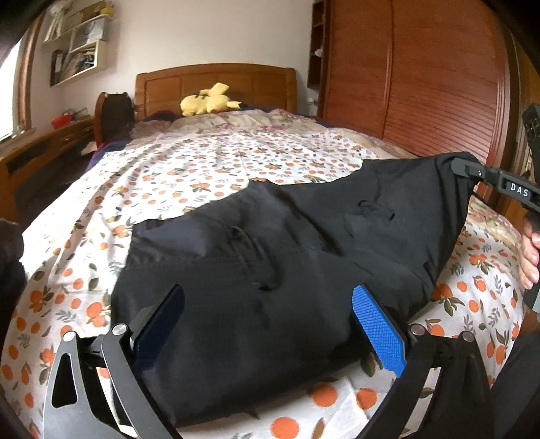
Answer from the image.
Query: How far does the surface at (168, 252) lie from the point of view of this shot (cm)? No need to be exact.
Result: 19
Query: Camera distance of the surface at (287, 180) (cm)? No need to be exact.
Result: 49
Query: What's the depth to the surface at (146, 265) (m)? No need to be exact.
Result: 0.17
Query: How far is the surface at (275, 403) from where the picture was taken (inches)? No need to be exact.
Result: 5
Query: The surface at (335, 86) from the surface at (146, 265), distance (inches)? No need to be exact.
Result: 69
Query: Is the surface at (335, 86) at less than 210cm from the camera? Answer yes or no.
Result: yes
